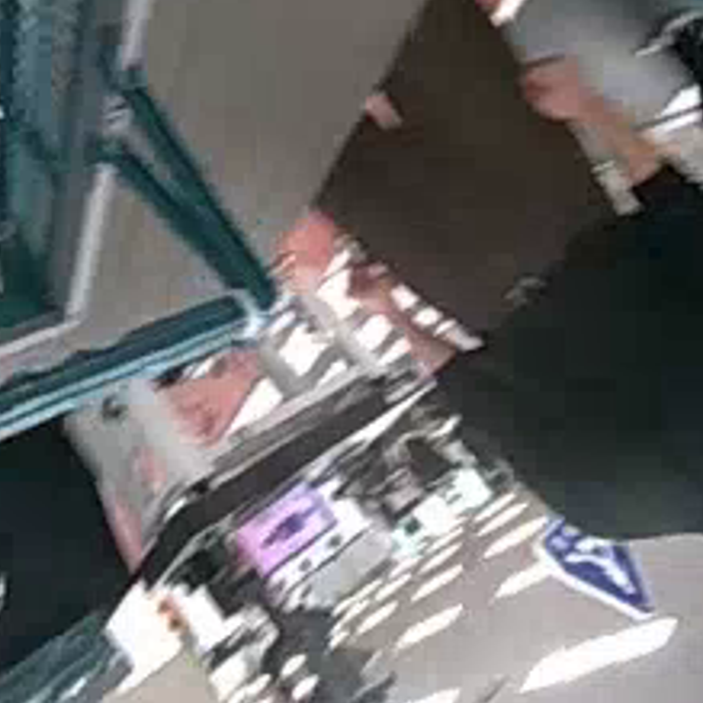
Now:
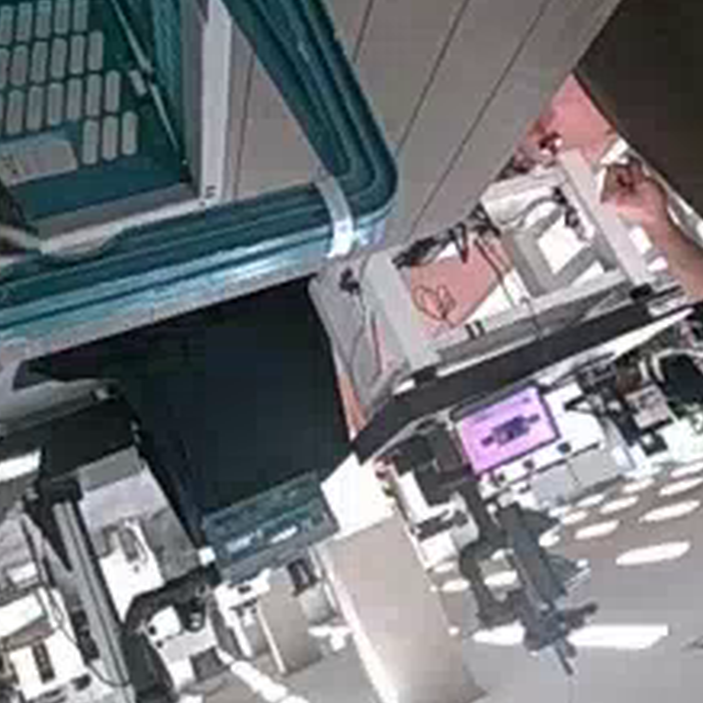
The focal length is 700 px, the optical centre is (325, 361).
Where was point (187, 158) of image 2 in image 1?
[54, 290]
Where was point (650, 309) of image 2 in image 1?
[387, 397]
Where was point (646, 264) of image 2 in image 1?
[377, 359]
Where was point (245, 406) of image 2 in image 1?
[10, 556]
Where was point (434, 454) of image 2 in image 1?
[218, 567]
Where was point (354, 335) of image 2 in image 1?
[123, 462]
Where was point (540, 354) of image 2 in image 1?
[302, 450]
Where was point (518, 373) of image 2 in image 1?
[288, 471]
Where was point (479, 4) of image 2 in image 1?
[238, 158]
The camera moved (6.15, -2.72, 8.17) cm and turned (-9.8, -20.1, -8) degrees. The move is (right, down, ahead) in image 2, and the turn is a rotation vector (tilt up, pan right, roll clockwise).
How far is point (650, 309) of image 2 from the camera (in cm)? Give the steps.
In image 1: (387, 397)
Lens distortion: small
Without the rotation = (387, 397) rotated by (9.8, 20.1, 8) degrees = (657, 301)
Parallax in y = 301 − 309 = -8 px, too small to triangulate
Depth by eye ≈ 228.7 cm
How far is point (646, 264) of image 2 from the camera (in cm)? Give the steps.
In image 1: (377, 359)
Lens distortion: small
Without the rotation = (377, 359) rotated by (9.8, 20.1, 8) degrees = (653, 258)
Parallax in x = 653 − 646 = 7 px, too small to triangulate
Depth by eye ≈ 240.7 cm
